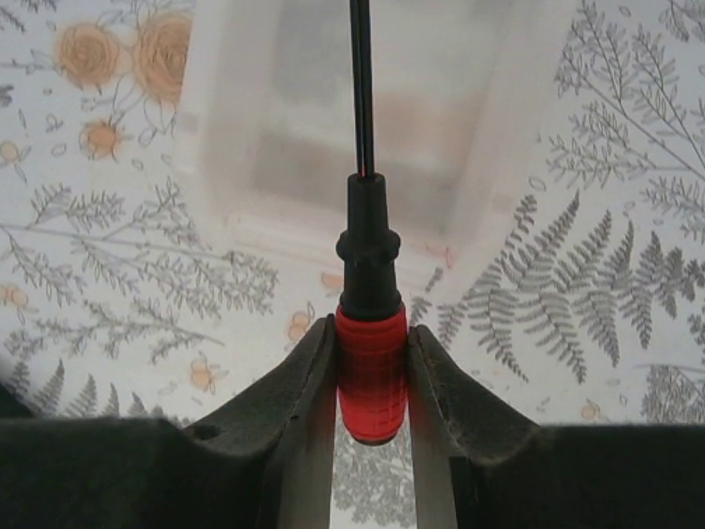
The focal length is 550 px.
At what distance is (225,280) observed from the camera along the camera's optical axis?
0.289m

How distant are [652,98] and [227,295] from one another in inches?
9.00

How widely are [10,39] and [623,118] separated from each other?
11.42 inches

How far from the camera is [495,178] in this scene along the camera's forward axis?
26.0 cm

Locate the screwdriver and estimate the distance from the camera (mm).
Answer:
(367, 252), 123 mm

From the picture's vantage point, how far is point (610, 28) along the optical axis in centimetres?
23.9

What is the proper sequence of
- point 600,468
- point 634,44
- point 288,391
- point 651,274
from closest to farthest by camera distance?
1. point 600,468
2. point 288,391
3. point 634,44
4. point 651,274

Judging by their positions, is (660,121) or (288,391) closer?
(288,391)

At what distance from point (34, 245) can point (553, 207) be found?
26.6 cm

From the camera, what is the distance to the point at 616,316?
27.6cm

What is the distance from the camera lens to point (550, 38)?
0.794ft

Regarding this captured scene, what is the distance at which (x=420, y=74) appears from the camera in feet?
0.824

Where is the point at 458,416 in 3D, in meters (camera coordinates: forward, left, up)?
(0.082, -0.016, -0.023)

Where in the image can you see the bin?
(392, 84)

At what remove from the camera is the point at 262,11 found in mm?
251

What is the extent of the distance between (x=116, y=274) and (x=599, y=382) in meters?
0.262

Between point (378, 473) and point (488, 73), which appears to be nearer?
point (488, 73)

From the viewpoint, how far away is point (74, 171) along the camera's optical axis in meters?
0.280

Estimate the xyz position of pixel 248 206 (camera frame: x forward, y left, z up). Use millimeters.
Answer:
(277, 51, 29)
